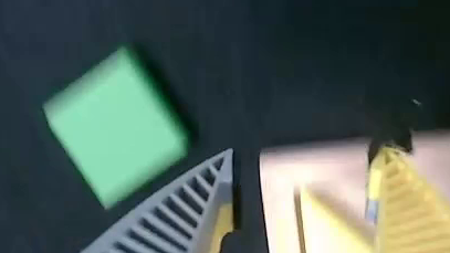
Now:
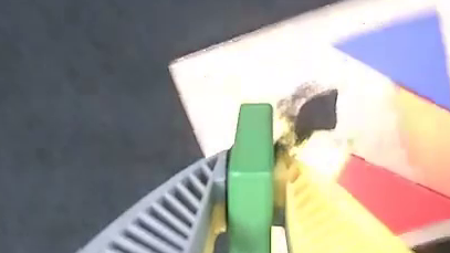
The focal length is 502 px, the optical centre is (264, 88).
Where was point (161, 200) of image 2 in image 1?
on the gripper
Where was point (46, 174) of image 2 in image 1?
out of view
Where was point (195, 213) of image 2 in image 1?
on the gripper
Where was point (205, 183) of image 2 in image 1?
on the gripper
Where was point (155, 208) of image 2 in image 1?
on the gripper
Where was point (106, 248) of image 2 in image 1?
on the gripper
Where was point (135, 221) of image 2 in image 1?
on the gripper
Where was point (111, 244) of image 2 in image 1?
on the gripper
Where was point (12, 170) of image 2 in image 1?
out of view
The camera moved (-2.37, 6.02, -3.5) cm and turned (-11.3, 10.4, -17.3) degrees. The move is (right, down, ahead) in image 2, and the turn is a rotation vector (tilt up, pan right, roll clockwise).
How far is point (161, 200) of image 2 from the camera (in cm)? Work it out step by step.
Same point in image 1: it moves with the camera, so can't triangulate
Depth ≈ 10.5 cm
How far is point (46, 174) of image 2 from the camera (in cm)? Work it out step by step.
Same point in image 1: out of view, so can't triangulate
Depth ≈ 22.6 cm
